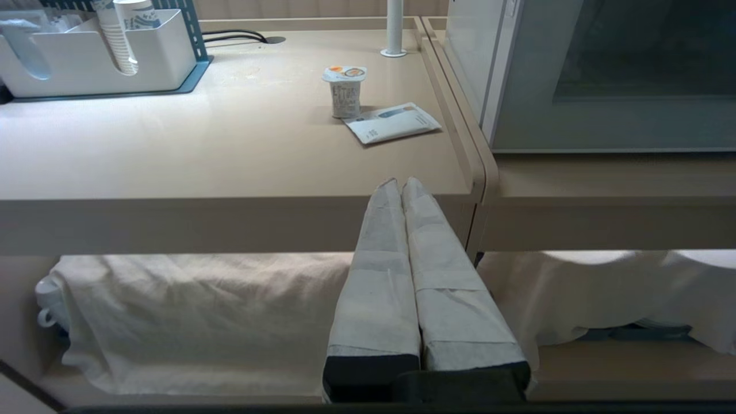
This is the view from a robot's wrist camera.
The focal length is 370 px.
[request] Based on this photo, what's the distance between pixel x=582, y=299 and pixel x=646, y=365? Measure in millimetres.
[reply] 237 millimetres.
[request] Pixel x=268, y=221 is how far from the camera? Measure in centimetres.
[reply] 44.7 centimetres.
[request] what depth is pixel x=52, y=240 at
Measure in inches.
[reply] 18.5 inches.
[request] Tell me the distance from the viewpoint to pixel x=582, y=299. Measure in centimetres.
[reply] 72.2 centimetres.
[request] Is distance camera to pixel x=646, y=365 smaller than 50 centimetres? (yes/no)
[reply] No.
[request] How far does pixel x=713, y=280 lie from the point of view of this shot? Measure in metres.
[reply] 0.682 metres.
